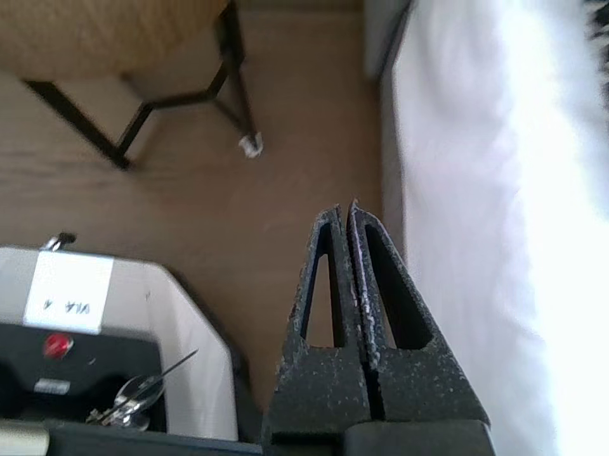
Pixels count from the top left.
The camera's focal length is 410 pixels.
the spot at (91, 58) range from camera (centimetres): 39.5
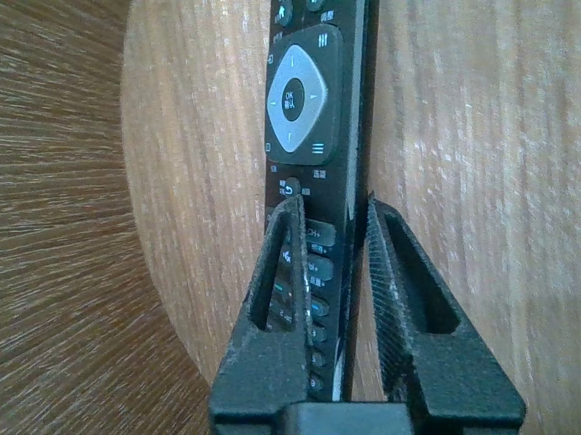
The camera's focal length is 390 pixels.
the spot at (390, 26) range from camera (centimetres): 13.7
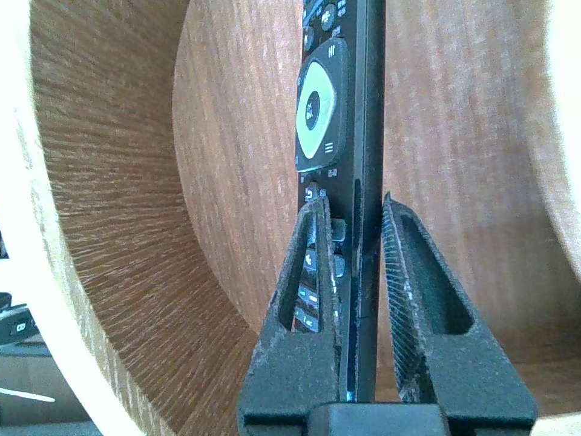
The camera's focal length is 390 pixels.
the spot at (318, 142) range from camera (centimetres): 13.4
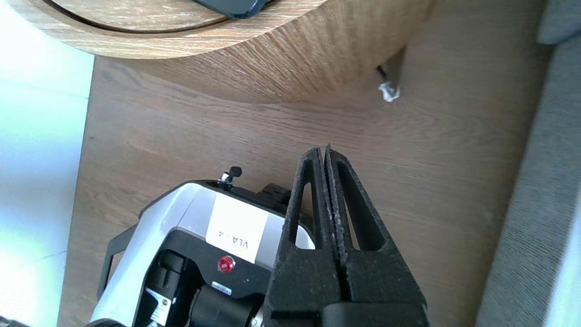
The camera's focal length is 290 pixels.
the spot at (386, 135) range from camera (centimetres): 67.0
